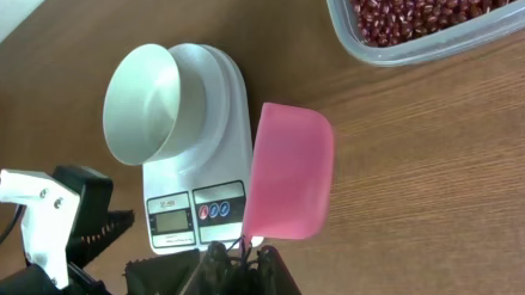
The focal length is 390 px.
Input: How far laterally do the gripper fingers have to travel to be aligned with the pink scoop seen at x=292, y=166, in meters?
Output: Right 0.01 meters
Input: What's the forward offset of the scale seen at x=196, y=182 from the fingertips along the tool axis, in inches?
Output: 10 inches
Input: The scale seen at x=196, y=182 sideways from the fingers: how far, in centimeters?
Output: Left 6 centimeters
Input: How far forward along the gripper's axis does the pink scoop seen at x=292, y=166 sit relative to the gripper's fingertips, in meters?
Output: 0.02 meters
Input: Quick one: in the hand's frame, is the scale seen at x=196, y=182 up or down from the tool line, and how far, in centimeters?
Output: Down 15 centimeters
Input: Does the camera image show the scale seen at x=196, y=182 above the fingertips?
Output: Yes
